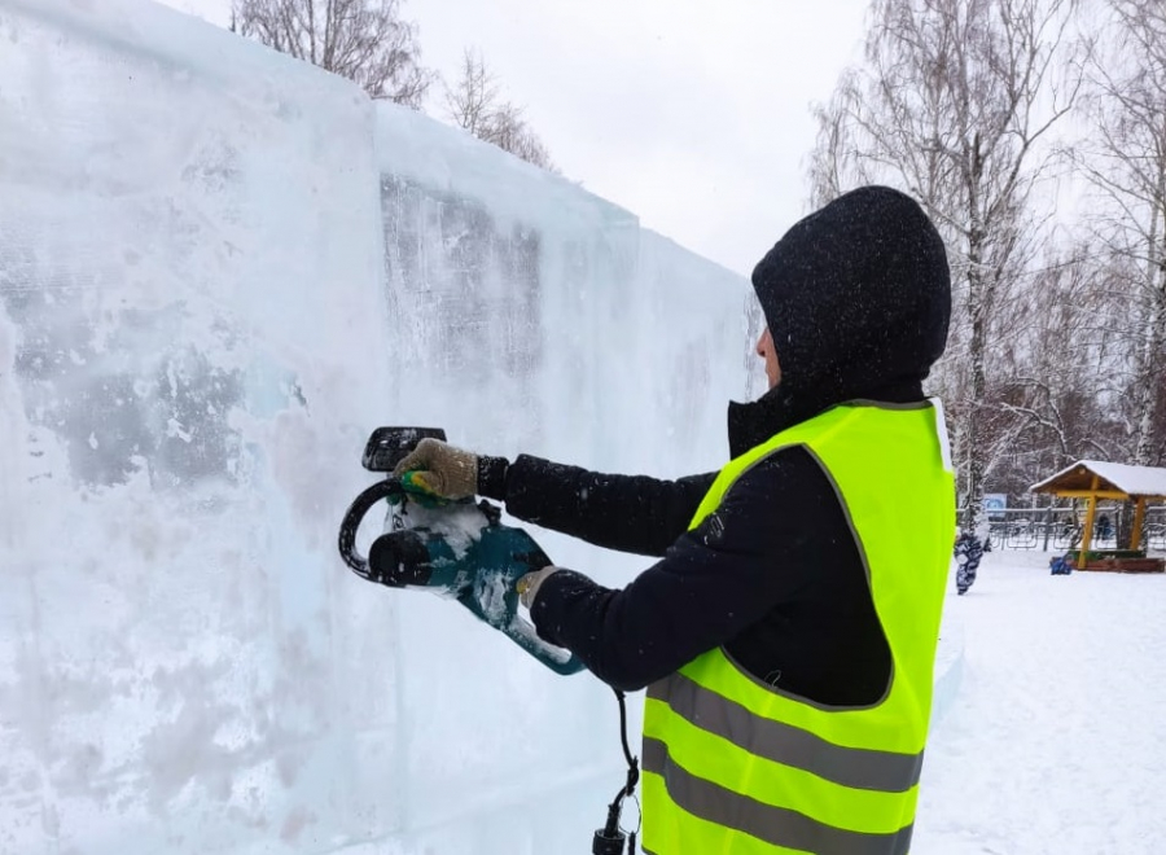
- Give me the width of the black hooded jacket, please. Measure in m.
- 0.53 metres.
